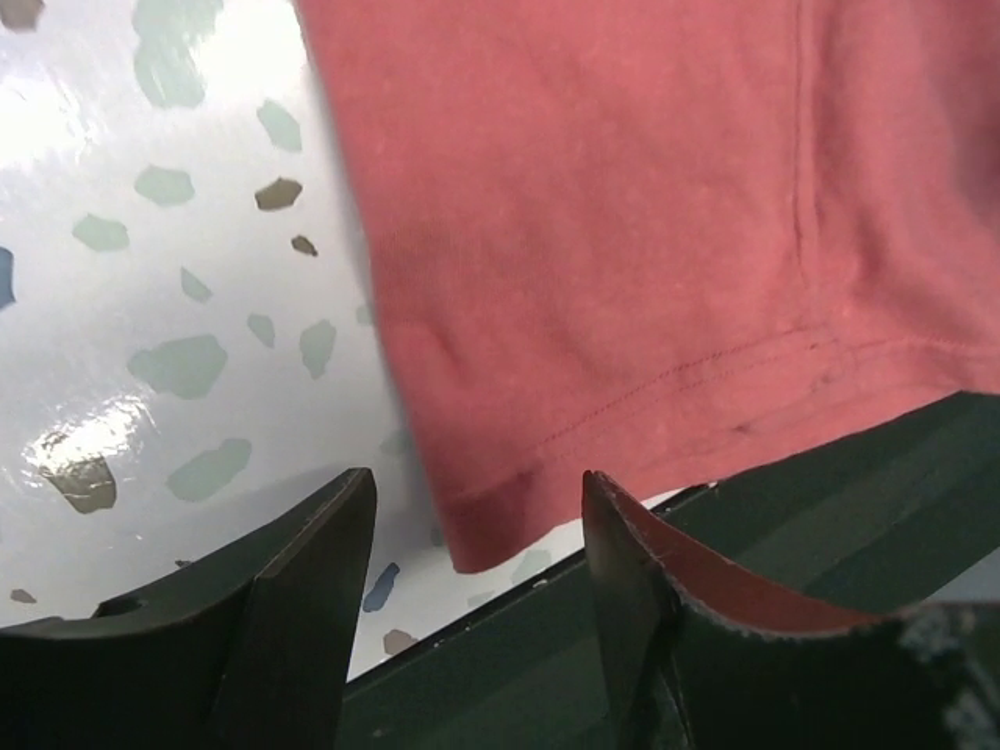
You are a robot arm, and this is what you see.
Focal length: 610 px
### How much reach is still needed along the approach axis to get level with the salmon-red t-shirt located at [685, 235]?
Around 6.9 cm to go.

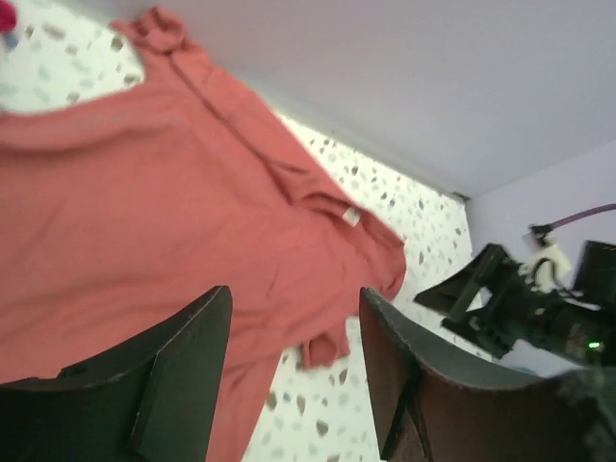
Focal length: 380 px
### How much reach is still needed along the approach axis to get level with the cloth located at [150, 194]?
Around 21.4 cm to go.

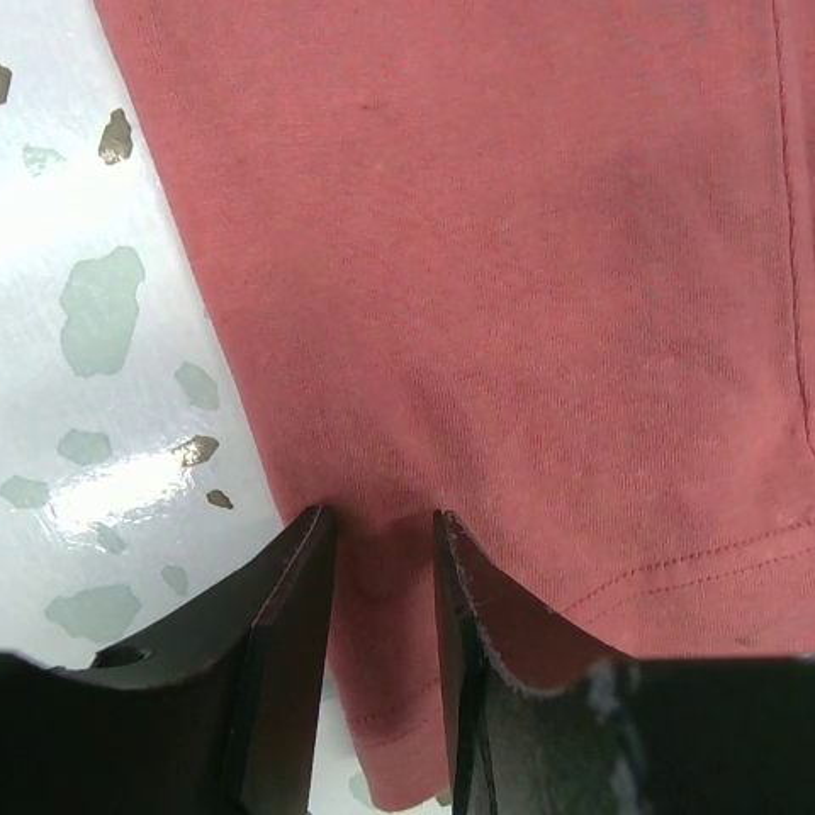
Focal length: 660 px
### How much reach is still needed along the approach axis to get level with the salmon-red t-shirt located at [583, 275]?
Around 4.1 cm to go.

